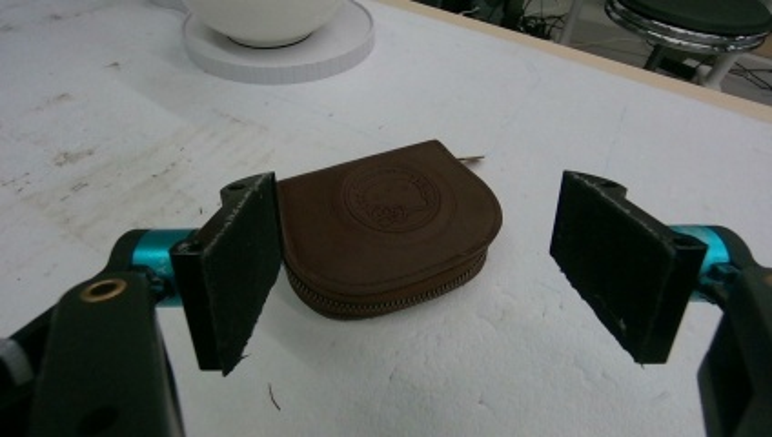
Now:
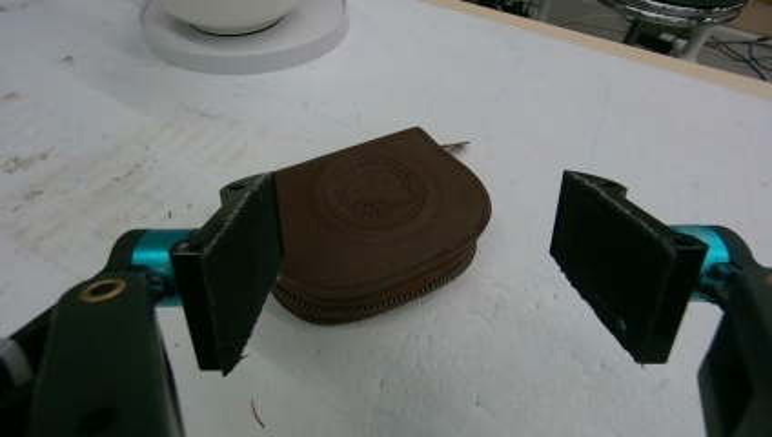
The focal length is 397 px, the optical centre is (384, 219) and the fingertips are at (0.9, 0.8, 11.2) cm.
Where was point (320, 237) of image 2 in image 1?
[340, 237]
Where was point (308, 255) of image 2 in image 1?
[328, 253]
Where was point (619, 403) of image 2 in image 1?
[618, 411]
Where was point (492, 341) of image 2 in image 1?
[498, 344]
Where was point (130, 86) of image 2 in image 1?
[169, 91]
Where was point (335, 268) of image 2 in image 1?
[353, 266]
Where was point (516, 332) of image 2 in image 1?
[521, 337]
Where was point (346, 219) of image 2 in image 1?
[366, 222]
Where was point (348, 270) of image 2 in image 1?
[365, 268]
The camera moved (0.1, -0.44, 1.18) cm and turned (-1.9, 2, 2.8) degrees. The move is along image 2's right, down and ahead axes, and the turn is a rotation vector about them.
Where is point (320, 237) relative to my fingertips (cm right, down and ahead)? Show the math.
Same point in image 1: (340, 237)
Lens distortion: small
Without the rotation = (340, 237) rotated by (1.9, -2, -2.8) degrees = (327, 226)
Disparity in y = 226 − 237 = -11 px
Pixels from centre = 226 − 219 = 7 px
Depth = (focal length × move down − pixels from centre × move ahead) / disparity = (397 × (-0.44) − 7 × 1.18) / (-11) = (-174.68 − 8.26) / (-11) = -182.94 / (-11) = 16.6 cm
Right of the camera = (x − centre x) × depth / focal length = (320 − 384) × 16.6 / 397 = -2.7 cm
Down from the camera = (y − centre y) × depth / focal length = (237 − 219) × 16.6 / 397 = 0.8 cm
Offset = (right, down, depth) − fingertips = (-2.7, 0.8, 16.6) − (0.9, 0.8, 11.2) = (-3.6, 0.0, 5.4) cm
Is that point where the fingertips would close? no
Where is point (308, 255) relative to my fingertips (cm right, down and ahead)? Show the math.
Same point in image 1: (328, 253)
Lens distortion: small
Without the rotation = (328, 253) rotated by (1.9, -2, -2.8) degrees = (315, 243)
Disparity in y = 243 − 255 = -12 px
Pixels from centre = 243 − 219 = 24 px
Depth = (focal length × move down − pixels from centre × move ahead) / disparity = (397 × (-0.44) − 24 × 1.18) / (-12) = (-174.68 − 28.32) / (-12) = -203 / (-12) = 16.9 cm
Right of the camera = (x − centre x) × depth / focal length = (308 − 384) × 16.9 / 397 = -3.2 cm
Down from the camera = (y − centre y) × depth / focal length = (255 − 219) × 16.9 / 397 = 1.5 cm
Offset = (right, down, depth) − fingertips = (-3.2, 1.5, 16.9) − (0.9, 0.8, 11.2) = (-4.1, 0.7, 5.7) cm
Is that point where the fingertips would close? no
